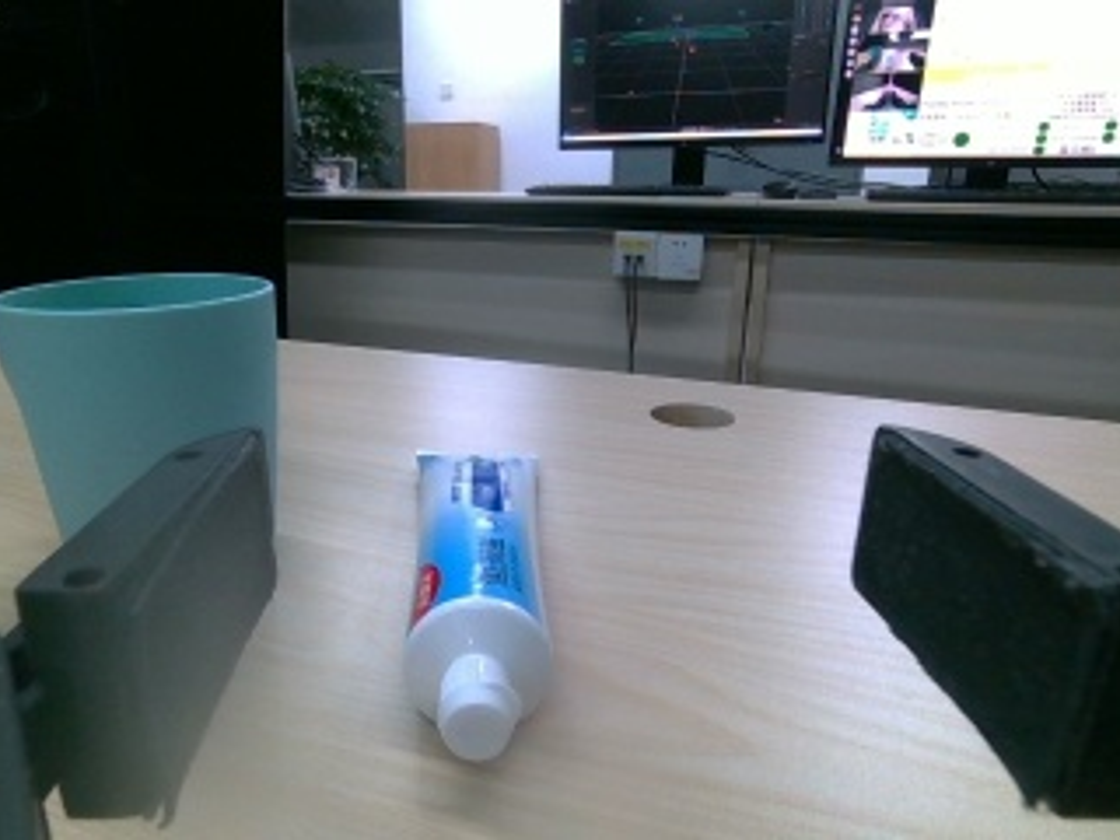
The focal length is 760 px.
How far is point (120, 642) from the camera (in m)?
0.06
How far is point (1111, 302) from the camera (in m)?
1.23
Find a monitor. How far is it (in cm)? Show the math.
Pixel: (694, 75)
Edges: (561, 92), (827, 92)
Size in the image = 827 - 561 = 266 px
True size ≈ 57.9 cm
Distance = focal length × true size / size in the image = 760 × 57.9 / 266 = 165.4 cm
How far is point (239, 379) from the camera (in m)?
0.23
